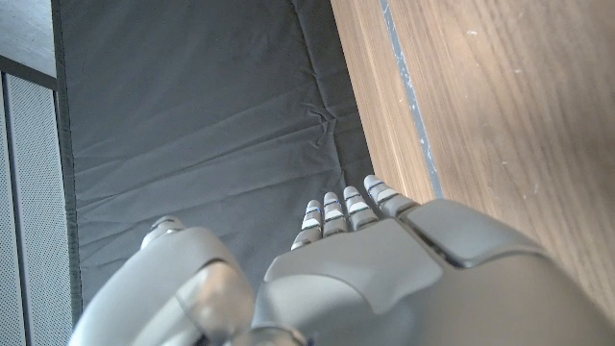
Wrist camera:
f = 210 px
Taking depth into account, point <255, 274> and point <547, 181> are 51 centimeters apart.
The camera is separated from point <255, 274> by 51 centimeters.
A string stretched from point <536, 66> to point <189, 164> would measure 62 centimeters.
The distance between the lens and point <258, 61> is 57 centimeters.
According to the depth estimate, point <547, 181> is 12 centimeters from the camera.
